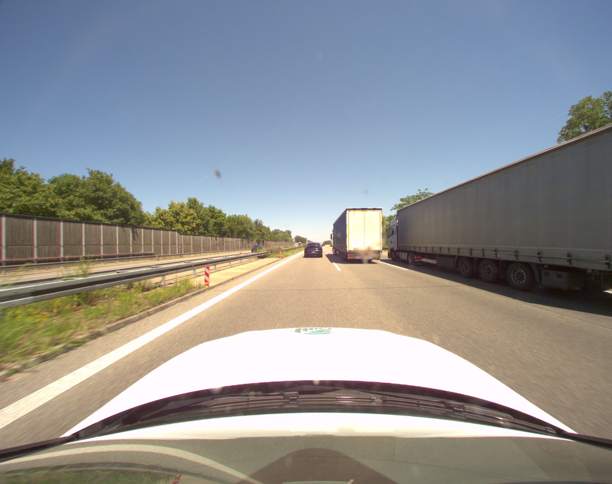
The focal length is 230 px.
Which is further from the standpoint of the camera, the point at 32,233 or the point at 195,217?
the point at 195,217

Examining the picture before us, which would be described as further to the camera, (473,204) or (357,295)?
(473,204)

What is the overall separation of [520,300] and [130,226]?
3873 cm

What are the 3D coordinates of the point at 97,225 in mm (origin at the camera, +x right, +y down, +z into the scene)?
(-23917, -1633, 25699)

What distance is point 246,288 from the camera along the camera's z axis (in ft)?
25.5

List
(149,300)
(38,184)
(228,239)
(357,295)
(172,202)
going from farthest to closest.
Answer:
(228,239) > (172,202) > (38,184) > (357,295) > (149,300)

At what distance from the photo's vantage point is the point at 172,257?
38.8 meters

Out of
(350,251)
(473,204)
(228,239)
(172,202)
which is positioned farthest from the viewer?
(228,239)

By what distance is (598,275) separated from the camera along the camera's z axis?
202 inches

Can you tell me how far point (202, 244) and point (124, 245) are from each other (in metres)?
21.2

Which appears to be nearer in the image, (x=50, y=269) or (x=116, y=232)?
(x=50, y=269)

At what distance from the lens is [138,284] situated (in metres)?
6.78

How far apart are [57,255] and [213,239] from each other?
3396 cm

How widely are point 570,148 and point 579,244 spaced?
233 centimetres

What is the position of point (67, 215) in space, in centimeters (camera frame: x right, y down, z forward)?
(-2588, -267, 2443)

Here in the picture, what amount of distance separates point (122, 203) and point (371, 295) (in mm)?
35668

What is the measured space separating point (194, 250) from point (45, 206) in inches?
960

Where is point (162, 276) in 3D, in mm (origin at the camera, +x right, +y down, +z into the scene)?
(-4771, 1131, 7405)

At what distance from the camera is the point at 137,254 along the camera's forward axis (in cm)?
3131

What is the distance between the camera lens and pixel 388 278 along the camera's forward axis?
9.59 m

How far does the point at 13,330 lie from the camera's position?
2.96m

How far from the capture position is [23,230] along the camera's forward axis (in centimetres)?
1924

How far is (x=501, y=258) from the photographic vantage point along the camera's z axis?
802cm
